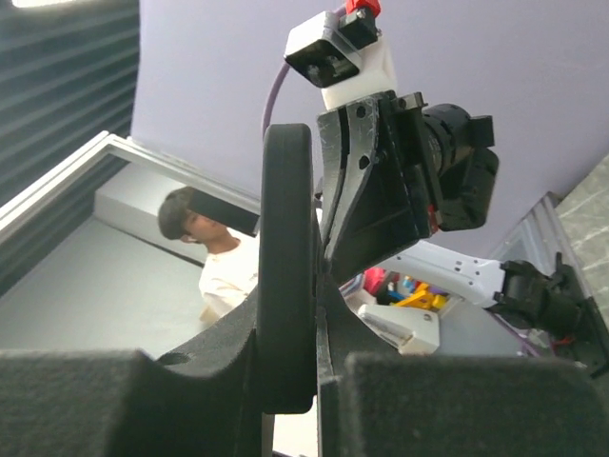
depth of point (489, 248)
Measure in cm. Answer in JSON.
Answer:
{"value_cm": 93.8}
Depth reading at the phone case seen at (285, 238) in cm? Answer in JSON.
Answer:
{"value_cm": 10.0}
How far off is point (324, 142) from whoever took this picture in cm? Answer in JSON.
Answer:
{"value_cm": 28.6}
